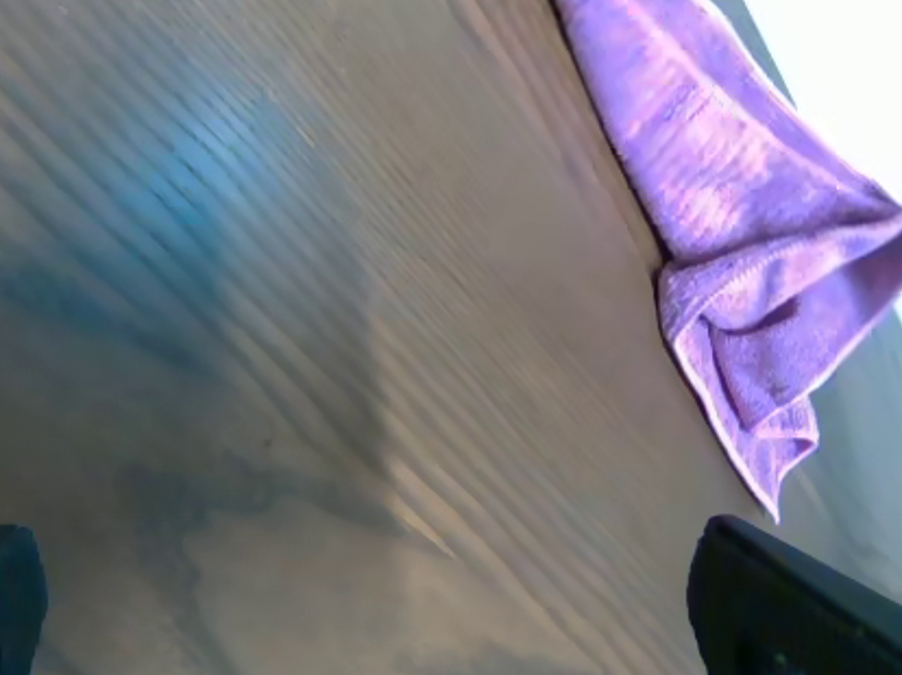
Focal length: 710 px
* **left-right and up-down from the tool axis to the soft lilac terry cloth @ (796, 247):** right: 211 mm; down: 51 mm
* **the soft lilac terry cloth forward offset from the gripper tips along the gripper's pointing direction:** 244 mm
